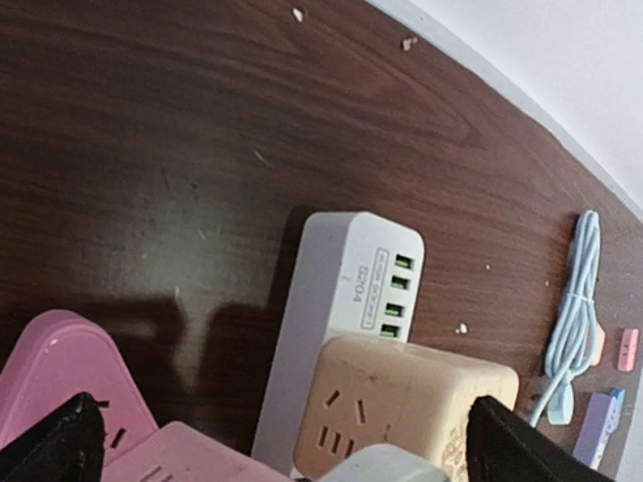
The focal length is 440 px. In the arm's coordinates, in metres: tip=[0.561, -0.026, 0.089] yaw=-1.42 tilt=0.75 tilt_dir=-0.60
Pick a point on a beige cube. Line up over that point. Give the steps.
Beige cube: pixel (400, 408)
Spot straight below the gripper: (285, 425)
Gap right in the image ≈ 0.044 m
Gap up in the image ≈ -0.007 m, ignoring height (the point only appears above the landing spot because of the viewpoint)
Image right, in the arm's axes = (cos(yaw), sin(yaw)) = (cos(-1.42), sin(-1.42)) = (0.150, -0.989)
Image up, in the arm's axes = (-sin(yaw), cos(yaw)) = (0.989, 0.150)
Move = gap right · image right + gap up · image up = 0.044 · (0.150, -0.989) + (-0.007) · (0.989, 0.150) = (0.000, -0.045) m
Goal = tip + move = (0.561, -0.026) + (0.000, -0.045) = (0.561, -0.071) m
Length of the move = √(0.000² + (-0.045)²) = 0.045 m
Already lined up (within 0.02 m)? 0.045 ≥ 0.02, so no
